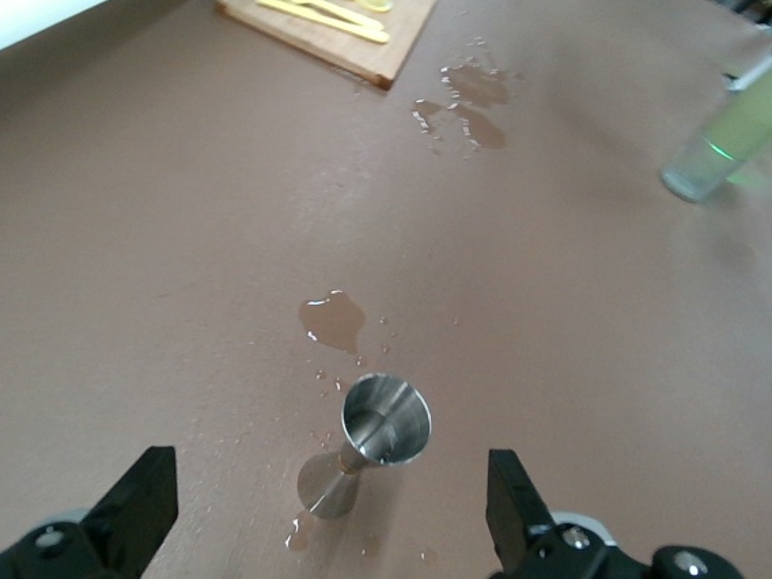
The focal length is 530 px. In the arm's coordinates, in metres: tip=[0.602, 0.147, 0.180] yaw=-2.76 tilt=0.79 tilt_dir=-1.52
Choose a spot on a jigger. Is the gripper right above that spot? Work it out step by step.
Jigger: at (385, 415)
Where the gripper would land: (253, 553)
Offset right in the image ≈ 0.056 m
Offset up in the image ≈ 0.059 m
Image right, in the arm's axes = (cos(yaw), sin(yaw)) = (cos(-2.76), sin(-2.76)) = (-0.928, -0.372)
Image up, in the arm's axes = (-sin(yaw), cos(yaw)) = (0.372, -0.928)
Move = offset right × image right + offset up × image up = 0.056 × (-0.928, -0.372) + 0.059 × (0.372, -0.928) = (-0.030, -0.076) m
Goal = tip + move = (0.602, 0.147) + (-0.030, -0.076) = (0.572, 0.071) m
Length of the move = √((-0.030)² + (-0.076)²) = 0.082 m
Lined up (within 0.02 m)? 0.082 ≥ 0.02, so no
